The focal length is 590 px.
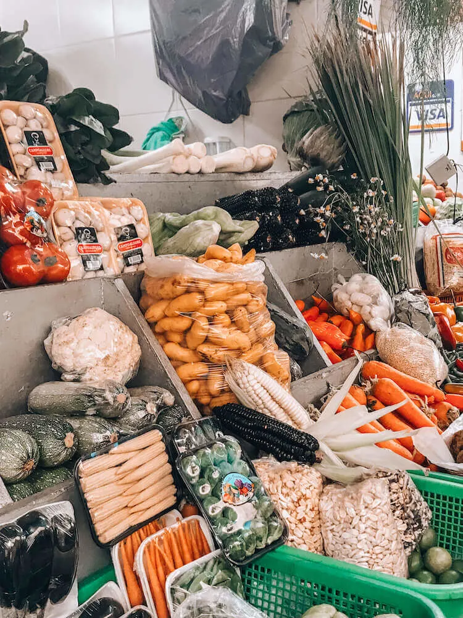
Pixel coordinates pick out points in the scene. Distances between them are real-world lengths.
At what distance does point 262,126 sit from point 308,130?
1.90 feet

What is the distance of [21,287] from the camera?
1.95m

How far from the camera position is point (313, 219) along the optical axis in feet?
11.8

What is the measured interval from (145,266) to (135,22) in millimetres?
3696

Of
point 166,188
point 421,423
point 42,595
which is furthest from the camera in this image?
point 166,188

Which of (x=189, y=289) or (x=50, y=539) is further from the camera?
(x=189, y=289)

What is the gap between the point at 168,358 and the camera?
218cm

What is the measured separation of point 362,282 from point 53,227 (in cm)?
199

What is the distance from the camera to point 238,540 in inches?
59.0

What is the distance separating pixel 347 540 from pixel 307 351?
4.12 feet

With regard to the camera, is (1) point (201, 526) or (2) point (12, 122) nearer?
(1) point (201, 526)

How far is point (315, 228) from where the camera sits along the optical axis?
3.64 metres

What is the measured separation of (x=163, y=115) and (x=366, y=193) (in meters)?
2.39

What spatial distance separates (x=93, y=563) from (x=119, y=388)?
1.66 feet

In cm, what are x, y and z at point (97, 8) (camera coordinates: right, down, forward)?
(-123, -274, 541)

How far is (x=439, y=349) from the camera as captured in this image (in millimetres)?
3396

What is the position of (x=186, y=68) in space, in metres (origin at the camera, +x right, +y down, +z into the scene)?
(-0.36, -1.89, 4.66)

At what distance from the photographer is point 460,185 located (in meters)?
6.65

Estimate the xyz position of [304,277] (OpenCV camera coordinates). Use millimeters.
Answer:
(437, -188, 3562)

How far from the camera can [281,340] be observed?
278cm

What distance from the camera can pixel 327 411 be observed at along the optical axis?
7.12 ft

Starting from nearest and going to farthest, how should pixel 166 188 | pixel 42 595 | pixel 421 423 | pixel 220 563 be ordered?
pixel 42 595
pixel 220 563
pixel 421 423
pixel 166 188

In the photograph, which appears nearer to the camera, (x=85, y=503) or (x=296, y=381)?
(x=85, y=503)
